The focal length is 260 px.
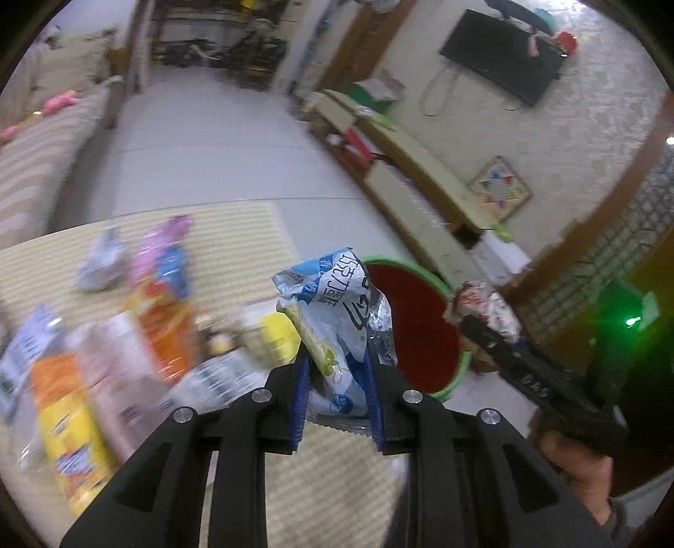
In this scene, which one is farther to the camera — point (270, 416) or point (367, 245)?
point (367, 245)

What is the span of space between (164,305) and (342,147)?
1669 mm

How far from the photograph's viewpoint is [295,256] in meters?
0.37

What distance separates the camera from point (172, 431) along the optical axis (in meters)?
0.06

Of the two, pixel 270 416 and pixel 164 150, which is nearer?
pixel 270 416

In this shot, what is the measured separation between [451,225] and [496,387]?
33.05 inches

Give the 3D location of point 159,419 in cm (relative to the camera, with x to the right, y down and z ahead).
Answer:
(-12.6, 9.6, 13.4)

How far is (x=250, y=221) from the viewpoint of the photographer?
1.233 feet

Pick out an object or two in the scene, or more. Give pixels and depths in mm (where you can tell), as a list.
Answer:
- blue-and-white packet (337, 312): 115 mm
- mat (236, 235): 346 mm
- green-rimmed red basin (413, 332): 489 mm
- dark TV (505, 55)
- crumpled wrapper (488, 307): 199 mm

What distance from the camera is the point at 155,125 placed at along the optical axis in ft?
3.79

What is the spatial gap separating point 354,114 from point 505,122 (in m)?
0.93

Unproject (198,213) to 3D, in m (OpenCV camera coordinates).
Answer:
(-0.208, -0.107, 0.341)

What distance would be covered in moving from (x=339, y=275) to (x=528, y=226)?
1.46 meters

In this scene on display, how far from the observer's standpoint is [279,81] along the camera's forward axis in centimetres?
224.9

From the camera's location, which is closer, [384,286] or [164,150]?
[384,286]

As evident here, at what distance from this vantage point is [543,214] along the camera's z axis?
1.01 metres

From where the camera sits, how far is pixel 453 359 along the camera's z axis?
0.39 meters

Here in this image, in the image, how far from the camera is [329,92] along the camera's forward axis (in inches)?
60.59
